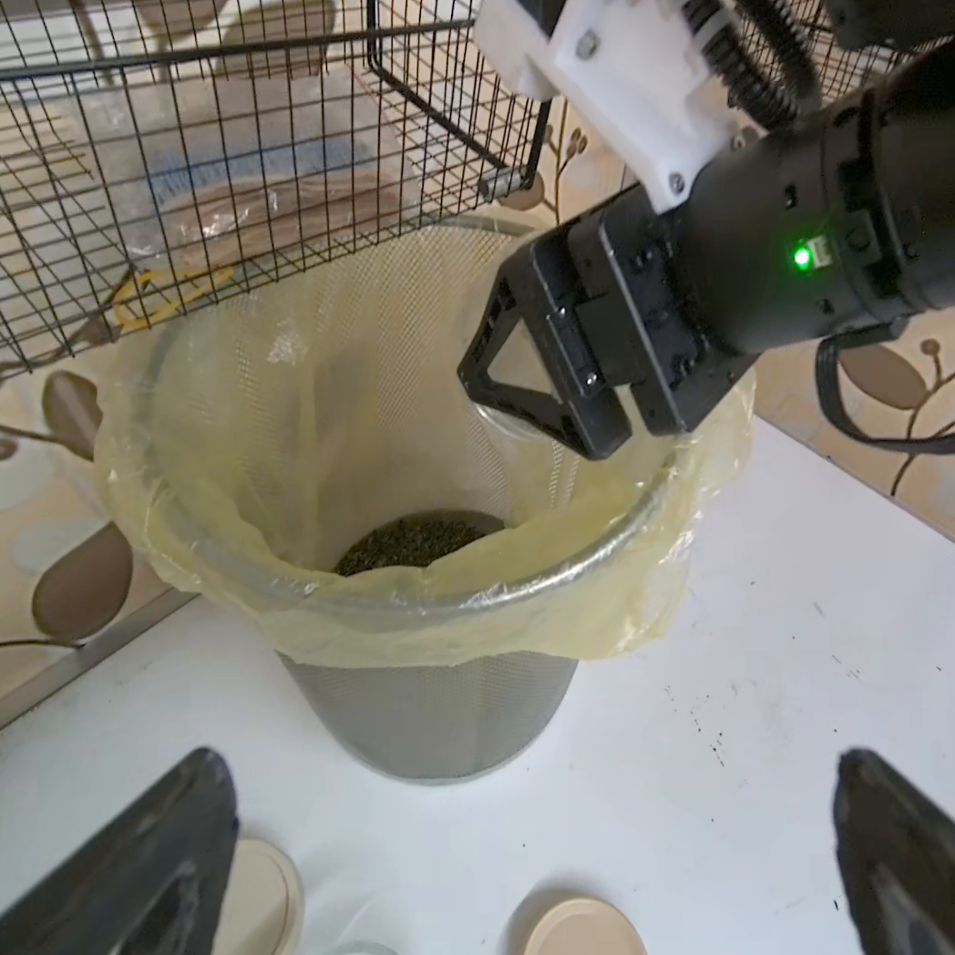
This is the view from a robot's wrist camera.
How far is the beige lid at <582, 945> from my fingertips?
roughly 0.375 metres
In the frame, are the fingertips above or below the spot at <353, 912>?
above
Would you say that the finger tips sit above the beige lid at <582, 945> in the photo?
yes
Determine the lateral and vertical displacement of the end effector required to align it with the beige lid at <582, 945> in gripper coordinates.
right 0.029 metres; down 0.346 metres
